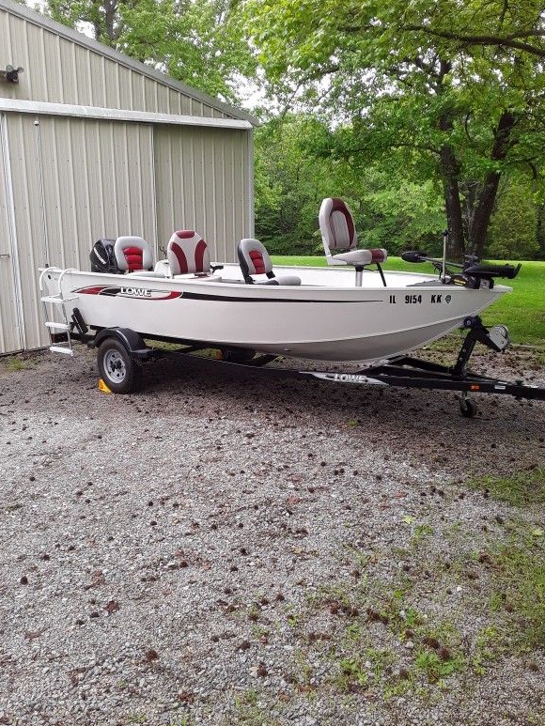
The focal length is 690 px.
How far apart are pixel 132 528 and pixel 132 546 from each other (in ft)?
0.71

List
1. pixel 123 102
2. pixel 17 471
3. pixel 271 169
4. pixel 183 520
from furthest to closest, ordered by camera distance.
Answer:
pixel 271 169 > pixel 123 102 > pixel 17 471 > pixel 183 520

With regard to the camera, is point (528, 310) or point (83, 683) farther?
point (528, 310)

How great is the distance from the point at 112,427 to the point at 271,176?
3223 cm

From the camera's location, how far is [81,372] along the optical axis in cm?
781

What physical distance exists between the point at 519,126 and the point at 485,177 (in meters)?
2.28

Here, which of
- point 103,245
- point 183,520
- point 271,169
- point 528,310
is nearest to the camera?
point 183,520

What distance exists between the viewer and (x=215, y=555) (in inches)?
140

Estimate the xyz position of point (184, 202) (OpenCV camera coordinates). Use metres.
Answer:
(-1.24, -2.27, 9.76)

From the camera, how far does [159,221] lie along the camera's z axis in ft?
31.3

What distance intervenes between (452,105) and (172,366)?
29.1 ft

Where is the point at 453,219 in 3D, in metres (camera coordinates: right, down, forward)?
(5.06, -4.02, 19.28)

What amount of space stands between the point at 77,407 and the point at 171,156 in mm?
4537

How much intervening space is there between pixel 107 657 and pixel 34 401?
4.28m

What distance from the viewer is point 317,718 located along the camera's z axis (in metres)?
2.41

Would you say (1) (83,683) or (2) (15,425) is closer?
(1) (83,683)

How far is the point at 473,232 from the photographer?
1815 cm

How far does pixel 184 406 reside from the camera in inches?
250

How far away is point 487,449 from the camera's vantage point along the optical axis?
507cm

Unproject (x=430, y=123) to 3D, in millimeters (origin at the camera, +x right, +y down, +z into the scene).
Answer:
(3126, -4731, 13630)

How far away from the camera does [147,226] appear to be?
30.9 ft

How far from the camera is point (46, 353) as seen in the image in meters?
8.59

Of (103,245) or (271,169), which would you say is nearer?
(103,245)
